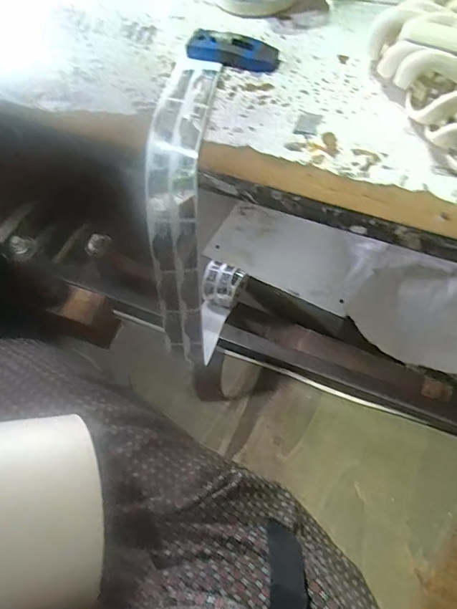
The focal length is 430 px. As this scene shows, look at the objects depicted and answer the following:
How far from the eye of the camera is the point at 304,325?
1041 millimetres

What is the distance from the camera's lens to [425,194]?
515 millimetres

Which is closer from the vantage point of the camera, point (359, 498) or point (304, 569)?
point (304, 569)

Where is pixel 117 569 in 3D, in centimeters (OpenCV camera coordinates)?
(-9.1, 21.7, 35.6)

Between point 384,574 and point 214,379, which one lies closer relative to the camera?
point 384,574

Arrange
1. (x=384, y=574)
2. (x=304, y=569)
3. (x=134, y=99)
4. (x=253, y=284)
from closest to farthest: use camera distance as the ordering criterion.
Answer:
(x=304, y=569)
(x=134, y=99)
(x=384, y=574)
(x=253, y=284)

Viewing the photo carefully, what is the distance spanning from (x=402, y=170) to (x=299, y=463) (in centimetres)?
60.9

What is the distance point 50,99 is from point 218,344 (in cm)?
56.4

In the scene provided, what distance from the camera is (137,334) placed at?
1.05 metres

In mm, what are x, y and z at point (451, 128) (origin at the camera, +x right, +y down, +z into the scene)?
(261, -206, 507)

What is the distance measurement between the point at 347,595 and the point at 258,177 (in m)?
0.46

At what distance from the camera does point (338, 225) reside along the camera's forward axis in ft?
1.81

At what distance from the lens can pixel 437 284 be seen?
0.74m

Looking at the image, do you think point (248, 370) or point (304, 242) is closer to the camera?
point (248, 370)

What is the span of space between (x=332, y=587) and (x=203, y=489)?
14.1 centimetres

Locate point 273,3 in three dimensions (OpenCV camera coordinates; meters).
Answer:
(0.077, -0.506, 0.731)

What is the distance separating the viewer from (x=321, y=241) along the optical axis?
42.57 inches

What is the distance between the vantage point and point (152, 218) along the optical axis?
60.1cm

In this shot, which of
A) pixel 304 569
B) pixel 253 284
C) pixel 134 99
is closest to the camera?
pixel 304 569

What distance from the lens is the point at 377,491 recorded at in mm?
861

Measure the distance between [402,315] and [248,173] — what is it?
0.41 meters

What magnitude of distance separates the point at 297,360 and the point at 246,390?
140 millimetres

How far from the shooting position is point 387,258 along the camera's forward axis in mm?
697
